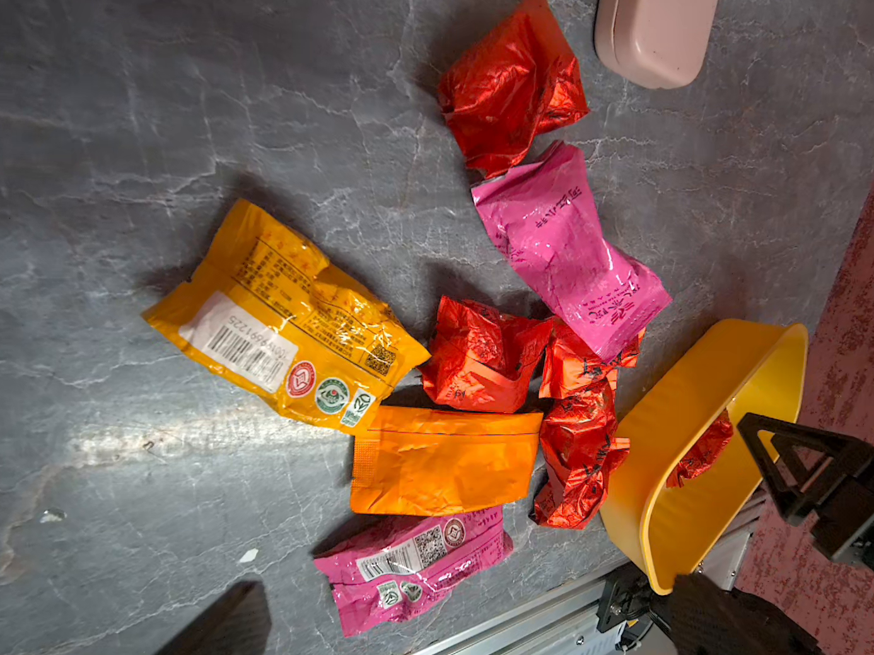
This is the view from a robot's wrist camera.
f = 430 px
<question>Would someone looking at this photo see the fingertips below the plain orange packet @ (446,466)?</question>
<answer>Yes.</answer>
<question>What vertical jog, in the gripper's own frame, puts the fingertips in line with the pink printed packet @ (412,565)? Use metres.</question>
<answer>The TCP, moving up or down in the gripper's frame to center on the pink printed packet @ (412,565), needs to go 0.113 metres down.</answer>
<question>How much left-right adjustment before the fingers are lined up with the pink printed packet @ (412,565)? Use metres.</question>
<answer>0.031 metres left to line up with the pink printed packet @ (412,565).</answer>
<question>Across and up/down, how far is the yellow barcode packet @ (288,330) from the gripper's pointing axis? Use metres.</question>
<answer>To line the gripper up with the yellow barcode packet @ (288,330) in its own frame, it should move 0.069 metres left and 0.023 metres up.</answer>
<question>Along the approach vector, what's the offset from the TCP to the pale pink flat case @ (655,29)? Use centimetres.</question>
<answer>21.0 centimetres more.</answer>
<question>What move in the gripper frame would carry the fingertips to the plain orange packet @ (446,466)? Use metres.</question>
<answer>Measured from the fingertips in the gripper frame, the plain orange packet @ (446,466) lies 0.012 metres left, 0.067 metres down and 0.120 metres forward.</answer>
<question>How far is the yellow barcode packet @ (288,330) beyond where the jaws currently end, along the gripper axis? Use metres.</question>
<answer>About 0.087 metres along the axis.</answer>
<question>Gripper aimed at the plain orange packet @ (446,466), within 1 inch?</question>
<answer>no</answer>
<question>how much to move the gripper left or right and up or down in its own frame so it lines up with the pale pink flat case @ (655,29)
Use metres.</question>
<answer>To line the gripper up with the pale pink flat case @ (655,29) in its own frame, it should move 0.098 metres right and 0.132 metres up.</answer>
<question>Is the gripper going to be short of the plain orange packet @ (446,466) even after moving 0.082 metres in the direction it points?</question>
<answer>yes</answer>
